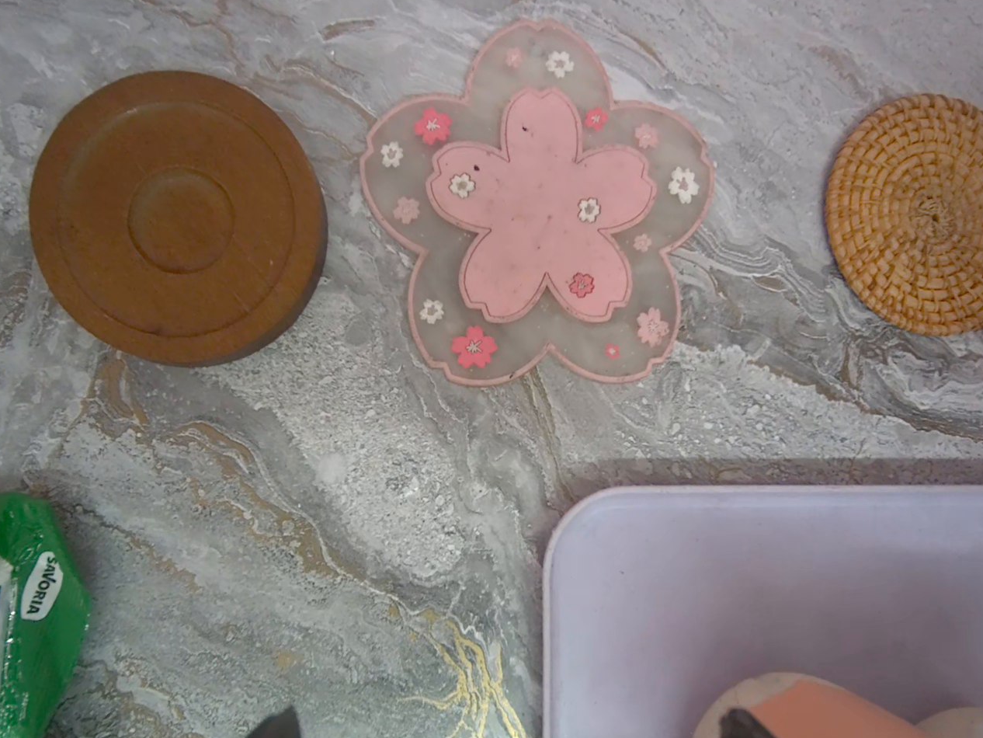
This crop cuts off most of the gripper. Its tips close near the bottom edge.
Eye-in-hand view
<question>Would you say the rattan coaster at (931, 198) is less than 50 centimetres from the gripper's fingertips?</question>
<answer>yes</answer>
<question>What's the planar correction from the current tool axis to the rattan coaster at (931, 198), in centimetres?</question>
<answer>Go 20.0 centimetres right and 7.2 centimetres up.</answer>
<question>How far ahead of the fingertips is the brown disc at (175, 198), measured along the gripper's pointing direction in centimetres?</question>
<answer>Approx. 16.6 centimetres.</answer>
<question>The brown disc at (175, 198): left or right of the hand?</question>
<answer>Left, no doubt.</answer>
